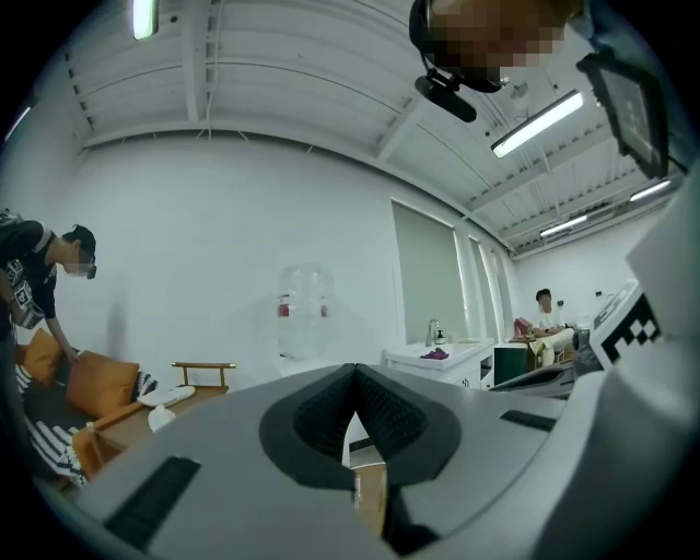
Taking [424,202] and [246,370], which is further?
[424,202]

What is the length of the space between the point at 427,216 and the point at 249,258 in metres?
2.148

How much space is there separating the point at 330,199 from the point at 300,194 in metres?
0.271

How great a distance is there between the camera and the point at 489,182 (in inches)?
70.05

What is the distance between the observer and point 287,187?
122.2cm

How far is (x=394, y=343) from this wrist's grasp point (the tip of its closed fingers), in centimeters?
130.6

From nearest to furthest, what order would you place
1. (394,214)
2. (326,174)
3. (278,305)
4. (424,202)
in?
(278,305)
(326,174)
(394,214)
(424,202)

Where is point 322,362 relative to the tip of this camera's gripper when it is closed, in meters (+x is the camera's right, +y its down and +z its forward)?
(-0.143, 0.327, 0.615)

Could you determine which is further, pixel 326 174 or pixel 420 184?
pixel 420 184

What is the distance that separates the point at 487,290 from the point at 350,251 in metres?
2.737

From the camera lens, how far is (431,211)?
2.039m

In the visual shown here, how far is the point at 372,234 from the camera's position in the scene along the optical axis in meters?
1.465

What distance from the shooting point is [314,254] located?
46.59 inches

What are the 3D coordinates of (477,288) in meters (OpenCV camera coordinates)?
(1.879, 0.096, 2.110)

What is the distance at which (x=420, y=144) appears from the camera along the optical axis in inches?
56.84

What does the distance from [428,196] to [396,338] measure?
2.052 meters

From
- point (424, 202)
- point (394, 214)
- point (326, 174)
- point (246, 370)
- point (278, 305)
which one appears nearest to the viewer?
point (278, 305)

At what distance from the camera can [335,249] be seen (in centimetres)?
126.6

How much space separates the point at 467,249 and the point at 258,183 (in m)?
2.820

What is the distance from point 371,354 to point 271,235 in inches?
44.69

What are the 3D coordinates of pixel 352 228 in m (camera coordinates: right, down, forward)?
(0.015, -0.465, 1.387)

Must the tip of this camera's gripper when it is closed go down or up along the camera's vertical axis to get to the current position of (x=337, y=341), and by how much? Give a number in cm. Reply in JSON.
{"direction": "down", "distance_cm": 36.0}

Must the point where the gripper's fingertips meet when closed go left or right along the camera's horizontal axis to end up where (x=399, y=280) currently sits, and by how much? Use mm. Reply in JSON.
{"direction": "right", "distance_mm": 436}

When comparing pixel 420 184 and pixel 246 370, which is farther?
pixel 420 184

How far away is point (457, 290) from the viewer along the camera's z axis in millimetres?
1989

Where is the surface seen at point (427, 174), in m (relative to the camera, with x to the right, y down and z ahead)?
(1.001, -1.417, 1.840)

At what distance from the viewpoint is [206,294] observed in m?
0.827
